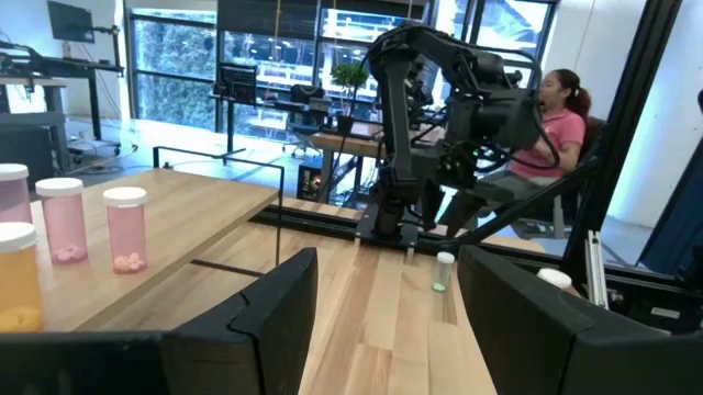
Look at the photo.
**Work out how far the pink medicine bottle at pixel column 15, row 212 is from the camera's viewpoint.**
27.6 cm.

**Side of the pink medicine bottle at pixel column 15, row 212 with respect to the end effector: left or right?**
Left.

